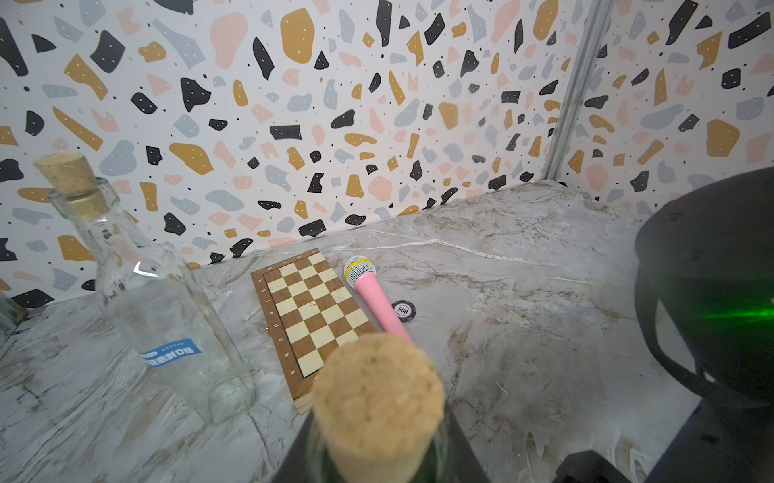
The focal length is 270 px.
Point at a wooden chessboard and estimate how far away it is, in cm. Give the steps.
Pixel: (315, 317)
Edges: (274, 343), (362, 311)
Span in pixels = √((362 - 274)² + (343 - 311)²) = 94 px
Physical span ≈ 12.0 cm
Distance = focal length × physical span / span in pixels = 270 × 12.0 / 94 = 34.5 cm
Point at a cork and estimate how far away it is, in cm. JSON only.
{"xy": [65, 168], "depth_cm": 15.8}
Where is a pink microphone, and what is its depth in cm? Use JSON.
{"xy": [361, 270], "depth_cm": 42.1}
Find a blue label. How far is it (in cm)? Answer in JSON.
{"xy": [184, 347], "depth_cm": 22.8}
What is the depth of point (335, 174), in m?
0.56
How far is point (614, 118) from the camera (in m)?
0.60
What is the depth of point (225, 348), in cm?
26.8
